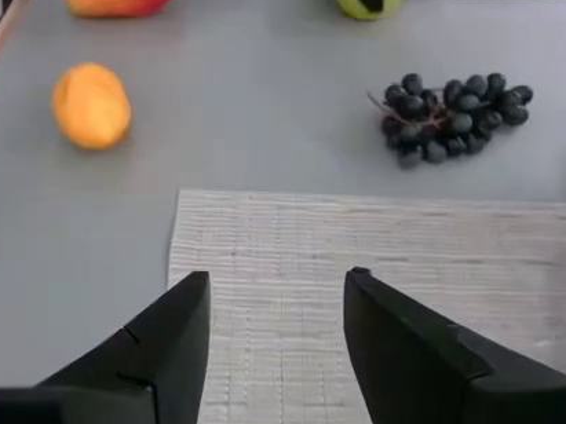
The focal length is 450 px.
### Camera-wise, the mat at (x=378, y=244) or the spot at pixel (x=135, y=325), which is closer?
The spot at pixel (x=135, y=325)

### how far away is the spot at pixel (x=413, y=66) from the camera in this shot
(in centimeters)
About 45.8 cm

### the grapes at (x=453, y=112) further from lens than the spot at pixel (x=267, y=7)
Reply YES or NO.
NO

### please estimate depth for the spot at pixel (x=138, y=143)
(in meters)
About 0.355 m

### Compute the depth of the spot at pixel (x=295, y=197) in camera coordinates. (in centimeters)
About 34.2 cm

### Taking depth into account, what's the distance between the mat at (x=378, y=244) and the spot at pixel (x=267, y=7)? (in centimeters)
About 30.8 cm

